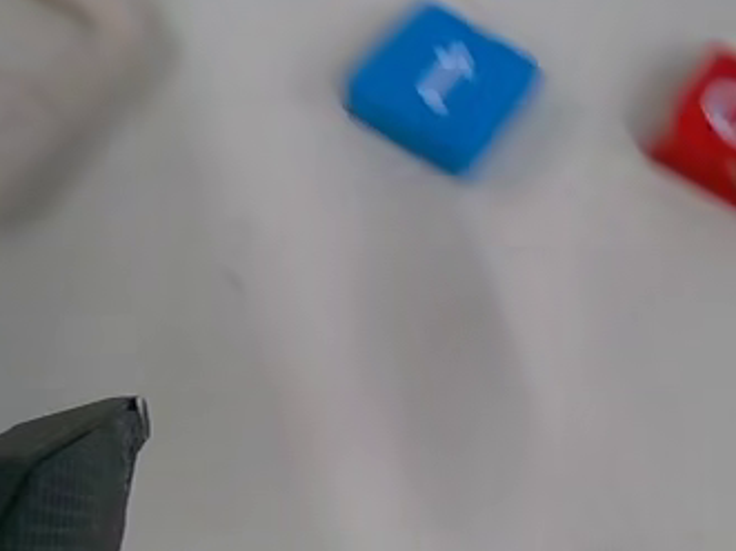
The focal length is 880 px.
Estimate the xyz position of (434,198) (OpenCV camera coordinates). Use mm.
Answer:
(14, -16, 187)

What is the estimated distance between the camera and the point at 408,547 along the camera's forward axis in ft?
0.499

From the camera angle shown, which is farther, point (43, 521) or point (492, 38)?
point (492, 38)

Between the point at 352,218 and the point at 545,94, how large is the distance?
0.177 feet

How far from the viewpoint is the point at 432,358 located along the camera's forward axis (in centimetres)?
17.0

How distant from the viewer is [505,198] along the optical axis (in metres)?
0.187

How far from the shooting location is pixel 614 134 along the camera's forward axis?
0.195m

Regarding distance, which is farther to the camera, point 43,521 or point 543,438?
point 543,438

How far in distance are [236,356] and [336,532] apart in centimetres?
3.9

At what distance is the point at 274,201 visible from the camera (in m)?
0.185

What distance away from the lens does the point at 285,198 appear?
0.609ft

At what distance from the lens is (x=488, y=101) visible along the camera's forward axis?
18.8cm

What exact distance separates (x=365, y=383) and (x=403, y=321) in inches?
0.60

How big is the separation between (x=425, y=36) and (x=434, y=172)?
30 mm

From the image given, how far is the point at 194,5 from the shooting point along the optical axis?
20.6 centimetres

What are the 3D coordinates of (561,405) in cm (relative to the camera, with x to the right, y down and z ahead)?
(3.7, 2.5, 16.6)

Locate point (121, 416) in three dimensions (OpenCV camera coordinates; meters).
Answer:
(-0.027, 0.016, 0.098)

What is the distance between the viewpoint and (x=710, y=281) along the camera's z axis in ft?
0.582

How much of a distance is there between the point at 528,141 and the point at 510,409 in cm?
6.2

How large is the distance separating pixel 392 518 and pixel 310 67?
0.335 ft

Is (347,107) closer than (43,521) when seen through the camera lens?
No
